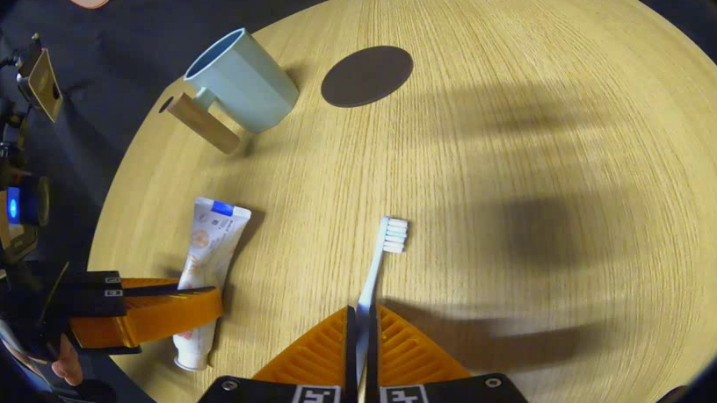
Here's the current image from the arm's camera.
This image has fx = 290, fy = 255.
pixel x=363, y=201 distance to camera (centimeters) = 18.7
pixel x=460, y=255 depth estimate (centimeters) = 14.7
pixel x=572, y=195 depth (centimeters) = 13.1
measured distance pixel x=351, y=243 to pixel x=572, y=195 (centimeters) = 14.2
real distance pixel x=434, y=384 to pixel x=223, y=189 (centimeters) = 25.8
